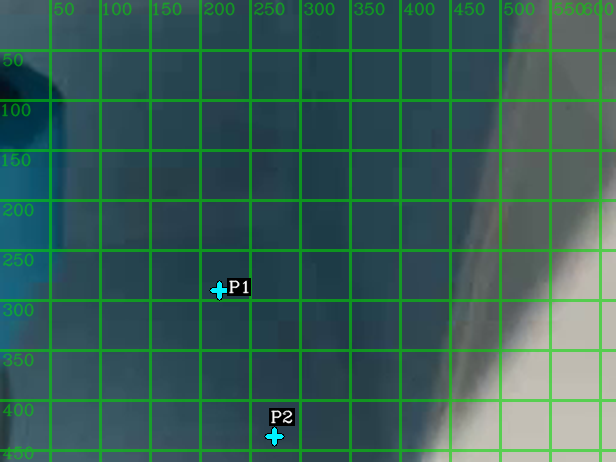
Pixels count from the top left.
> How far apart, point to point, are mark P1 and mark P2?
0.052 meters
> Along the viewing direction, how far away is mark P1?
0.322 meters
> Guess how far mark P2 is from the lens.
0.293 meters
